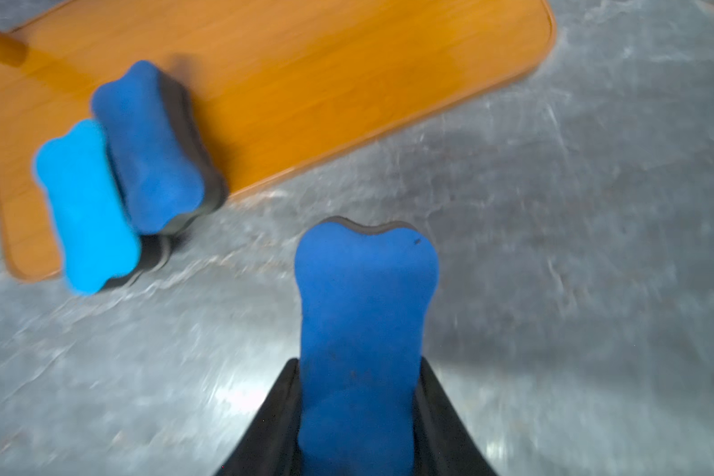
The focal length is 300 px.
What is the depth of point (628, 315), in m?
0.130
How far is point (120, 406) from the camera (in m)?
0.156
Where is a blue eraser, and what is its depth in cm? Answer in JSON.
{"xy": [99, 242], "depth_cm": 13.0}
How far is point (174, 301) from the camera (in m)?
0.157
